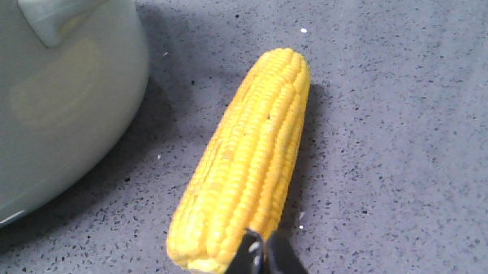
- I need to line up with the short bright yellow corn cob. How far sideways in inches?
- It comes to 0.3 inches to the left.
